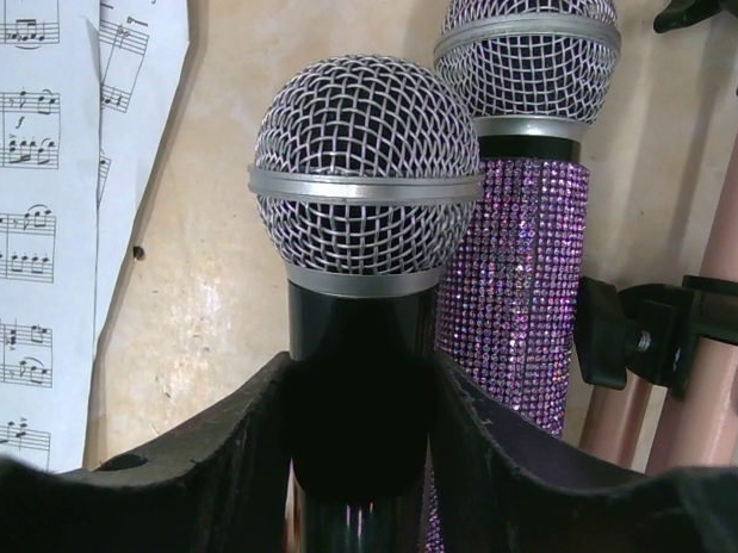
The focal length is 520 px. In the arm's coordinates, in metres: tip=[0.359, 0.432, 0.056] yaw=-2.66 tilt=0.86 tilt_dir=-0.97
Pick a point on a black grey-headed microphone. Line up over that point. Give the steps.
Black grey-headed microphone: at (364, 172)
Spot straight below the gripper: (363, 360)
Offset right in the picture ≈ 0.007 m
Offset up in the picture ≈ 0.044 m
Picture right, in the arm's axes = (cos(yaw), sin(yaw)) = (cos(-2.66), sin(-2.66)) = (-0.886, -0.463)
Picture up, in the arm's axes = (-sin(yaw), cos(yaw)) = (0.463, -0.886)
Move = offset right * picture right + offset up * picture up = 0.007 * (-0.886, -0.463) + 0.044 * (0.463, -0.886) = (0.014, -0.042) m
Target = tip + move = (0.359, 0.432) + (0.014, -0.042) = (0.373, 0.390) m
Distance to move = sqrt(0.014^2 + (-0.042)^2) = 0.044 m
Lined up to begin with (within 0.02 m)? 0.044 >= 0.02, so no
